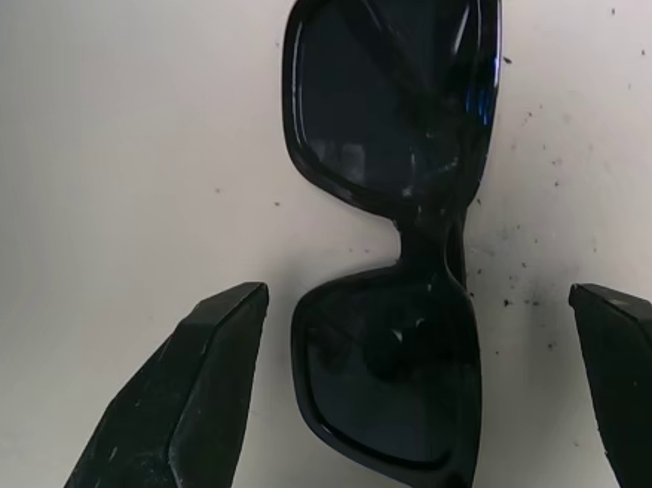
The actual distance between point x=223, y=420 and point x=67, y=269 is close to 87 millimetres.
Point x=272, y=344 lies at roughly 169 millimetres from the camera.
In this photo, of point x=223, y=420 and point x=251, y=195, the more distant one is point x=251, y=195.
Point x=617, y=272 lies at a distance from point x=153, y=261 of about 129 millimetres.
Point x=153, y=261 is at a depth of 162 millimetres.
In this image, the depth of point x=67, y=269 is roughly 163 millimetres.
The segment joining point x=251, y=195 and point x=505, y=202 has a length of 68 millimetres.
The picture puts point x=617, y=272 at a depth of 161 millimetres.
